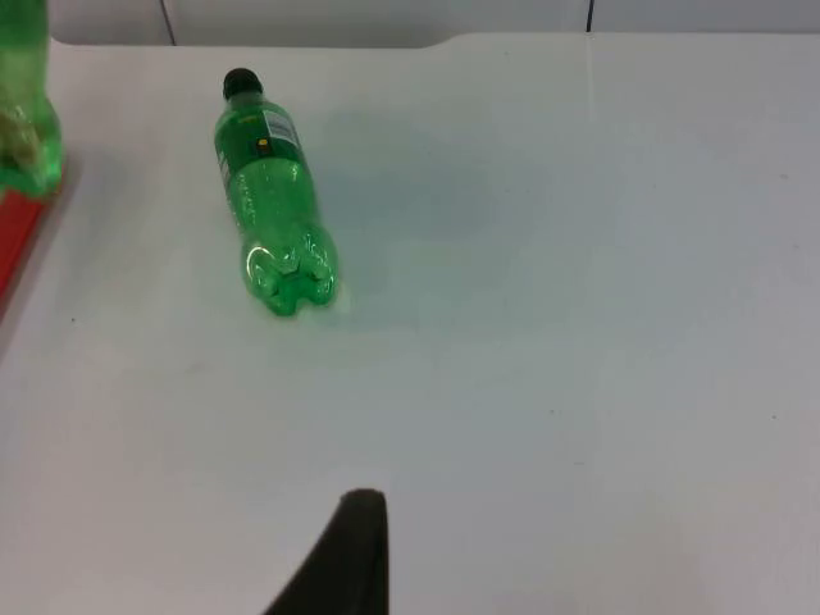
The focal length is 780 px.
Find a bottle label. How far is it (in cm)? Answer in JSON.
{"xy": [254, 135], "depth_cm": 52.8}
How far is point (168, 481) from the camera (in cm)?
44.3
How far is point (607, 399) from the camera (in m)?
0.466
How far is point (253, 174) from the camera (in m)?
0.510
